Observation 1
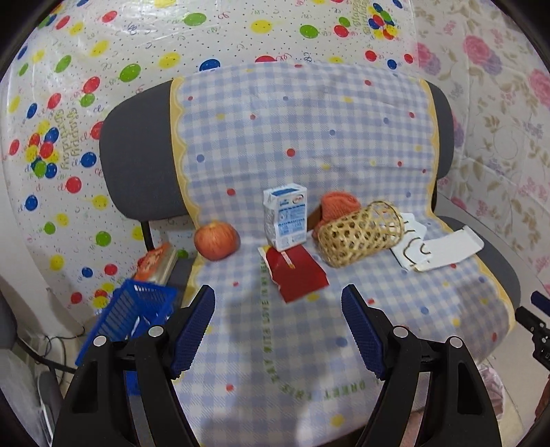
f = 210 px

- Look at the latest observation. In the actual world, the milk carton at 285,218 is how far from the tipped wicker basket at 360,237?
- I get 0.131 metres.
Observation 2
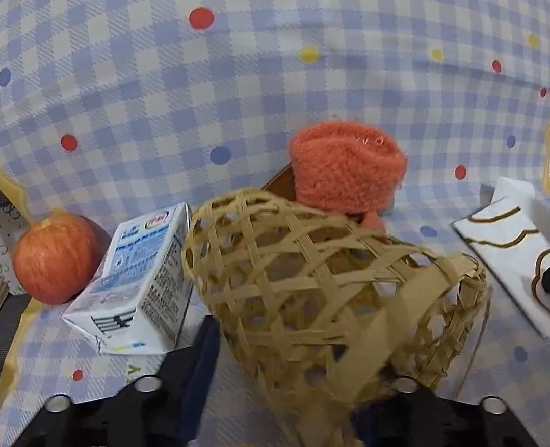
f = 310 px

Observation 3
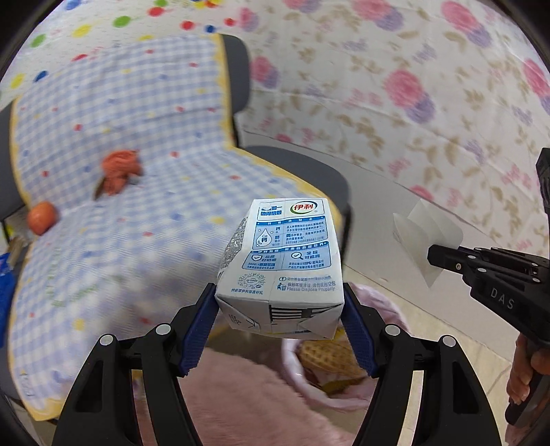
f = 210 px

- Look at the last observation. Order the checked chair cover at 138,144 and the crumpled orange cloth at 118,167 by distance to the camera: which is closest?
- The crumpled orange cloth is nearer the lens.
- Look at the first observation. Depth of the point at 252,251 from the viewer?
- I'd estimate 0.409 metres.
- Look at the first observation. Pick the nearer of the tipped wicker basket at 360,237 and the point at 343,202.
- The tipped wicker basket at 360,237, by the look of it.
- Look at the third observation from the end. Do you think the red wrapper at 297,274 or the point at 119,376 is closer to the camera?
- the point at 119,376
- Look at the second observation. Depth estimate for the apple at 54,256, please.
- Approximately 0.194 metres.
